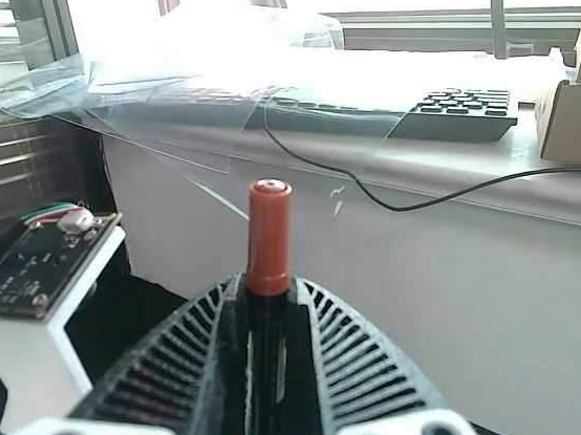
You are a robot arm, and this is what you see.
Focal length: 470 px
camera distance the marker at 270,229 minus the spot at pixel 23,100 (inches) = -13.0
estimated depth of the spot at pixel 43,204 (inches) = 24.6
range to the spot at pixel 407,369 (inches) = 3.7
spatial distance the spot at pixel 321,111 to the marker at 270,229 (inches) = 11.2
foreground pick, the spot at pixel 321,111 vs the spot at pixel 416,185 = spot at pixel 416,185
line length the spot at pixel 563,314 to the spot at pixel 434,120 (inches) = 6.9
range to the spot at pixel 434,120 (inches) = 14.1
